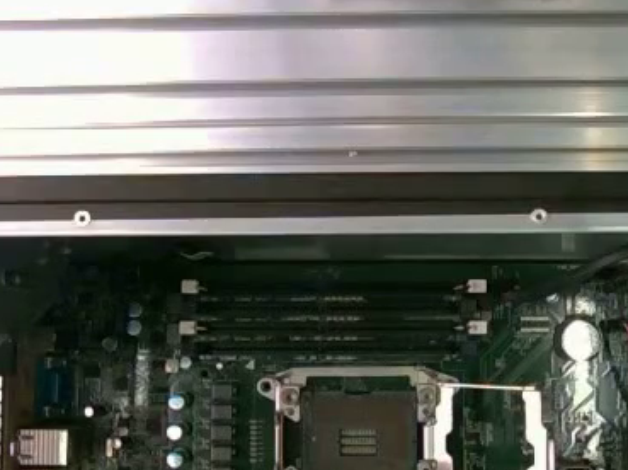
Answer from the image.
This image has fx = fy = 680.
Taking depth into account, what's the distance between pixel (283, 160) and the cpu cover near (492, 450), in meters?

Close to 0.194 meters.

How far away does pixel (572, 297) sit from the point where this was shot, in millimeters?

338 millimeters or so.

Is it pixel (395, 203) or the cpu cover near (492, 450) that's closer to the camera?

That would be pixel (395, 203).

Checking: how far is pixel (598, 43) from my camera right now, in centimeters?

38.4 centimeters.

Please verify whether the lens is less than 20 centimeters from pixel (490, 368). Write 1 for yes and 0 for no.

0

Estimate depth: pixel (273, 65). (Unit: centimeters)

39.8 centimeters.

